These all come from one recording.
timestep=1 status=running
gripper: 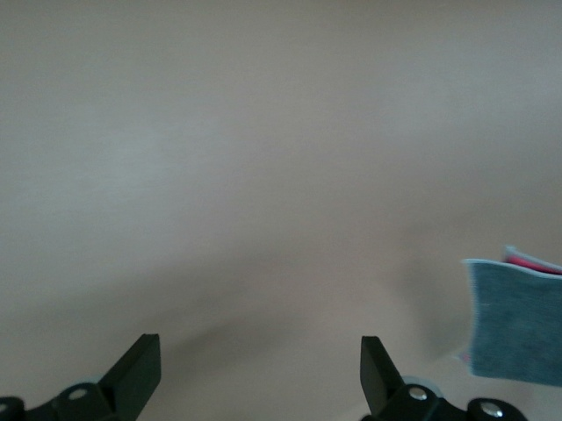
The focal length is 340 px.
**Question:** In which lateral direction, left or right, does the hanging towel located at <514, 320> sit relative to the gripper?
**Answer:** right

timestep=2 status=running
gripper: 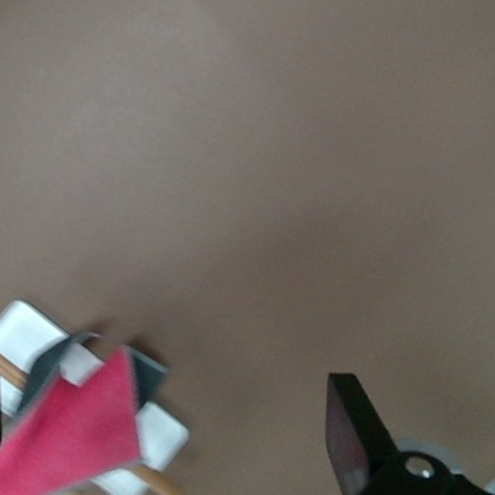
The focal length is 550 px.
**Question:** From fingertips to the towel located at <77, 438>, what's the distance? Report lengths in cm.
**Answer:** 39.7

